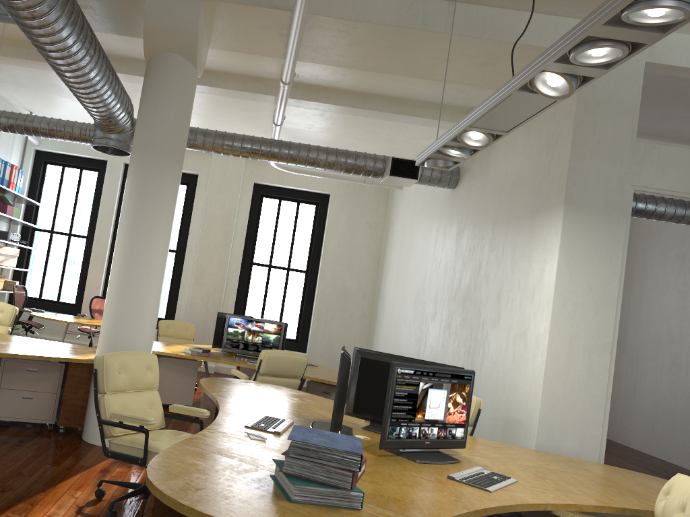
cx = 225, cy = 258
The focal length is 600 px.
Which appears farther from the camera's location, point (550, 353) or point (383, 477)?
point (550, 353)

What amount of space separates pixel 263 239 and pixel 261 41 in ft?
45.5

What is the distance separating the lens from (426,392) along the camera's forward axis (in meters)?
3.62

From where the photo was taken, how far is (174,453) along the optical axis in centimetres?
283

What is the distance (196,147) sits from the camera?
822 cm

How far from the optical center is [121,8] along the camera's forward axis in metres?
5.84

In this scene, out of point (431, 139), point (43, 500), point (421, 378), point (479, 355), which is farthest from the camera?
point (431, 139)

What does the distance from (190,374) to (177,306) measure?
14.8 feet

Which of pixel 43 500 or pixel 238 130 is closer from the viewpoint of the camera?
pixel 43 500

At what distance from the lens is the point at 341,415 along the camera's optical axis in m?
3.66

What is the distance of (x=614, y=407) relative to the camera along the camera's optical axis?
1137cm

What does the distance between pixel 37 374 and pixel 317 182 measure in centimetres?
800

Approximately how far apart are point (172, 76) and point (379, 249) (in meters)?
7.55

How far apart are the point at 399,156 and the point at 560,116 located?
502 centimetres

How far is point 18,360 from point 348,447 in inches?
153

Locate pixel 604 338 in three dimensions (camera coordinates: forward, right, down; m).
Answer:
(5.10, 3.23, 0.69)

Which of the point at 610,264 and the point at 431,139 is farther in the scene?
the point at 431,139

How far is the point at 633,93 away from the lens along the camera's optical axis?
17.2 feet

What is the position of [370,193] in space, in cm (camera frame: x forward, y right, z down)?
(1218, 296, -133)

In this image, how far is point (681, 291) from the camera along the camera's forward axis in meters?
10.1

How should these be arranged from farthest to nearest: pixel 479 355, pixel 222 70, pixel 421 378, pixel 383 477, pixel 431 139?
1. pixel 431 139
2. pixel 222 70
3. pixel 479 355
4. pixel 421 378
5. pixel 383 477

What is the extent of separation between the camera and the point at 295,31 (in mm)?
5485

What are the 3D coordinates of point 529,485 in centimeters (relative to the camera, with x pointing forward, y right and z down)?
(333, 169, 127)
